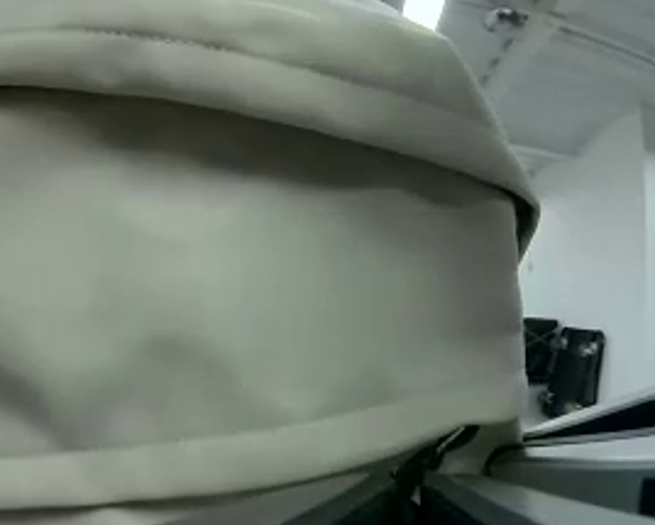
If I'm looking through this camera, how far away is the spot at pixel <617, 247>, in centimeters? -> Approximately 255.3 centimeters.
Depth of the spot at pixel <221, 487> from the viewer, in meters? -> Somewhere near 0.090 meters.
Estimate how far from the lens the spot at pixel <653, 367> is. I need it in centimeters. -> Somewhere near 209.1 centimeters.
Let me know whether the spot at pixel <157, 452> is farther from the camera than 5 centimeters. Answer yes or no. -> yes
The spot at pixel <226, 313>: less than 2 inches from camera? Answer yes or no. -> no
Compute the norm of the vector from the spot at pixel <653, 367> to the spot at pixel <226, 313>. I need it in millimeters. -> That's roughly 3313 millimeters.
